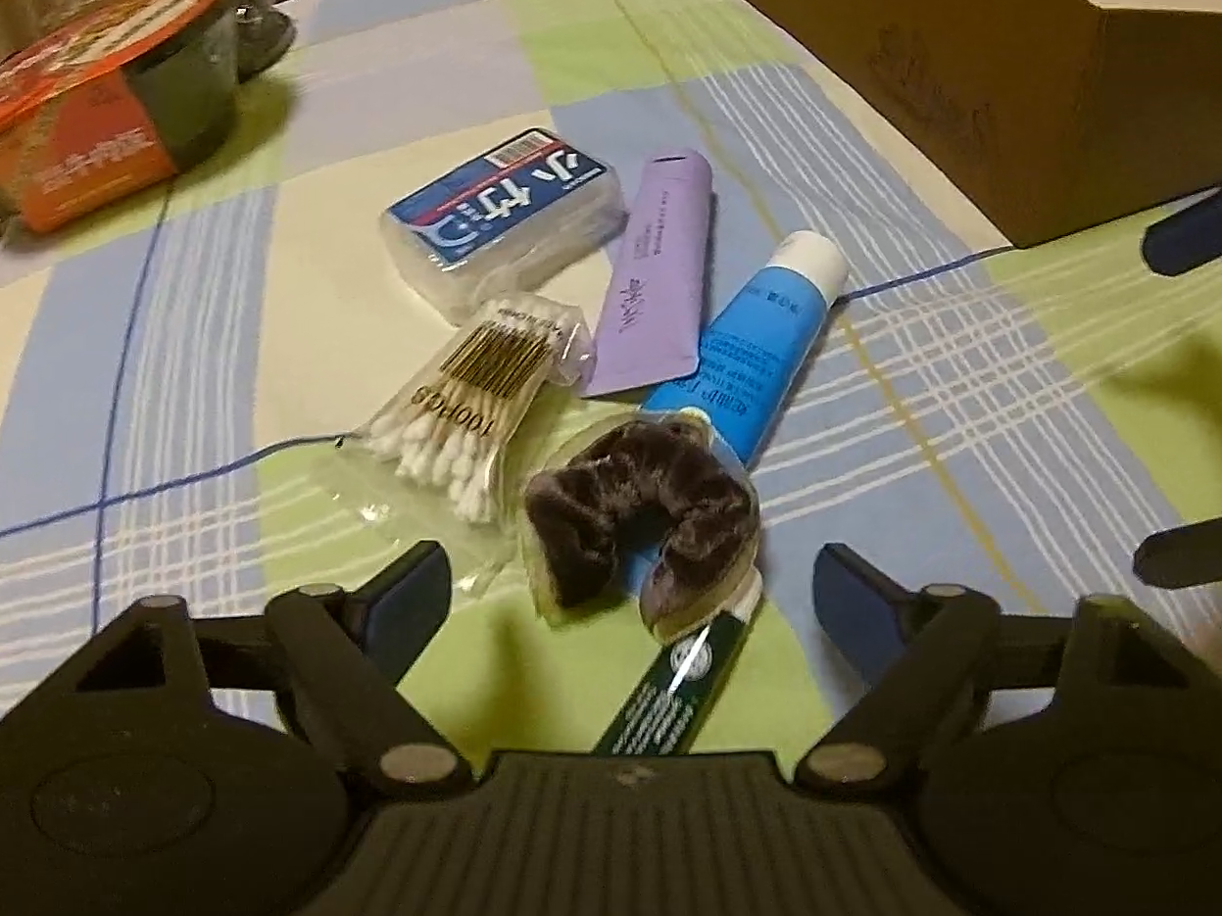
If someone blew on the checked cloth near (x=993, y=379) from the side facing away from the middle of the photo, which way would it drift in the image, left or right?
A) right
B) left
B
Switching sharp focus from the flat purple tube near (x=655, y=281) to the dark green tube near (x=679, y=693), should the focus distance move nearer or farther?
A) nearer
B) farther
A
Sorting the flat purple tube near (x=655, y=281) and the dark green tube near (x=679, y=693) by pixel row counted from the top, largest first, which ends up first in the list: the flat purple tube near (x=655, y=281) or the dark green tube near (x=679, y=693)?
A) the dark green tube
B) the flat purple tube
A
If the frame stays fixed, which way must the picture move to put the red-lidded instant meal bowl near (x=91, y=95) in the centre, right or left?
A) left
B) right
B
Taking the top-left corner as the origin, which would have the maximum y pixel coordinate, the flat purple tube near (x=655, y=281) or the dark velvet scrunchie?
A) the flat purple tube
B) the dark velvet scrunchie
B
